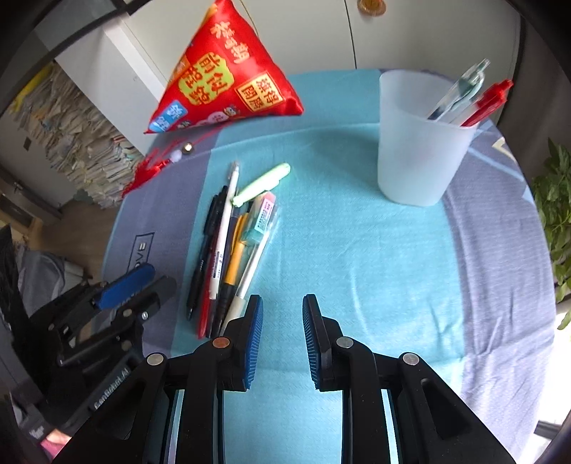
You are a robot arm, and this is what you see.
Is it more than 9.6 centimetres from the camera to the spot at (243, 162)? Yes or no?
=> Yes
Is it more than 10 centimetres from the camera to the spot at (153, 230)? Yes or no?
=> Yes
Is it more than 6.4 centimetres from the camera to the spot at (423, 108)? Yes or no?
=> Yes
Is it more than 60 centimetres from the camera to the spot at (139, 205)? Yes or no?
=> No
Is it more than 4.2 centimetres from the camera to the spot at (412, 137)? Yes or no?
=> Yes
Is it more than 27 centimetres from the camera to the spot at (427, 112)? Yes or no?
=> No
